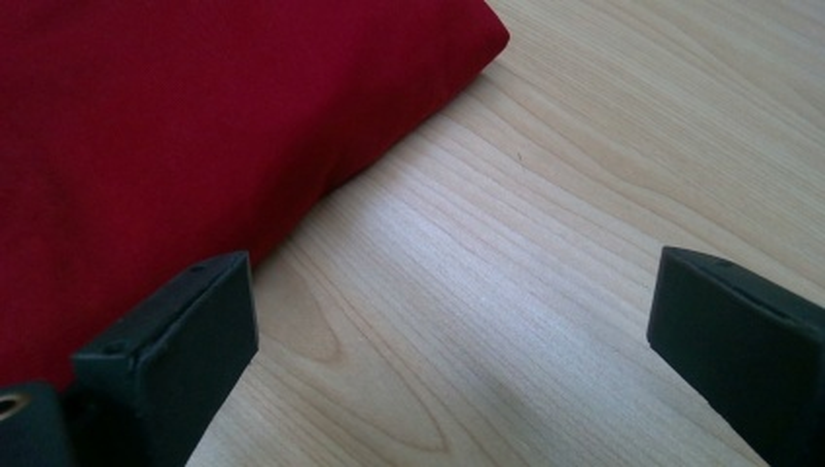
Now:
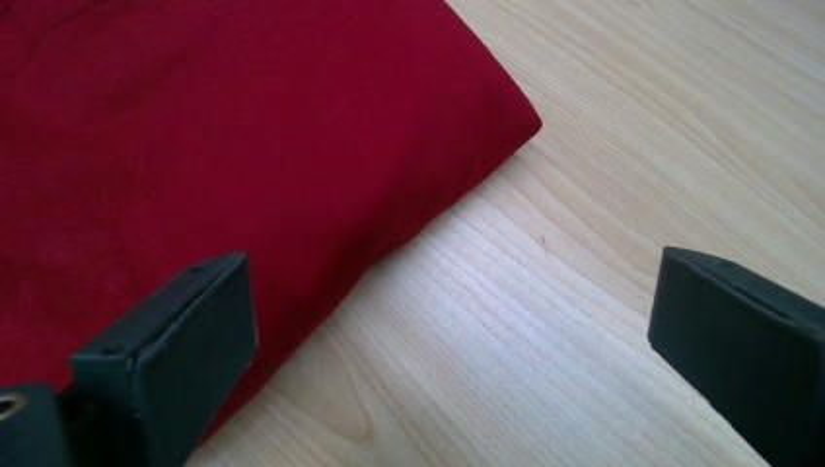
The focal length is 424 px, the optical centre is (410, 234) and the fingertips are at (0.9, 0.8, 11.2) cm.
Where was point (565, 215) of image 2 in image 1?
[542, 131]
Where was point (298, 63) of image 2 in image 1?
out of view
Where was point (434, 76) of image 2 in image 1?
out of view
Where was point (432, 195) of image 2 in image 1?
[391, 118]
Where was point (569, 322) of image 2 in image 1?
[551, 235]
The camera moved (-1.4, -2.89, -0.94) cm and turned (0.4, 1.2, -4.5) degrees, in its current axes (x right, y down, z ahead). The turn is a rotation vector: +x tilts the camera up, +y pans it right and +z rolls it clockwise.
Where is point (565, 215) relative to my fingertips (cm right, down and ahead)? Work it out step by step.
In image 1: (542, 131)
Lens distortion: small
Corrected for the turn = (542, 131) rotated by (-0.4, -1.2, 4.5) degrees = (540, 145)
Parallax in y = 145 - 215 = -70 px
Pixels from centre = 145 - 234 = -89 px
Depth = (focal length · move down - pixels from centre · move ahead) / parallax = (424 · (-2.89) - (-89) · (-0.94)) / (-70) = (-1225.36 - 83.66) / (-70) = -1309.02 / (-70) = 18.7 cm
Right of the camera = (x - centre x) · depth / focal length = (565 - 410) · 18.7 / 424 = 6.8 cm
Down from the camera = (y - centre y) · depth / focal length = (215 - 234) · 18.7 / 424 = -0.8 cm
From the fingertips = (right, down, depth) - fingertips = (6.8, -0.8, 18.7) - (0.9, 0.8, 11.2) = (5.9, -1.6, 7.5) cm
Is that point where the fingertips would close? no
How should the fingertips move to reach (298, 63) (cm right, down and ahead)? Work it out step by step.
In image 1: out of view, so can't triangulate
Estimated depth ≈ 15.0 cm
Right of the camera = (x - centre x) · depth / focal length = (298 - 410) · 15.0 / 424 = -4.0 cm
Down from the camera = (y - centre y) · depth / focal length = (63 - 234) · 15.0 / 424 = -6.0 cm
From the fingertips = (right, down, depth) - fingertips = (-4.0, -6.0, 15.0) - (0.9, 0.8, 11.2) = (-4.9, -6.8, 3.8) cm
Is that point where the fingertips would close? no
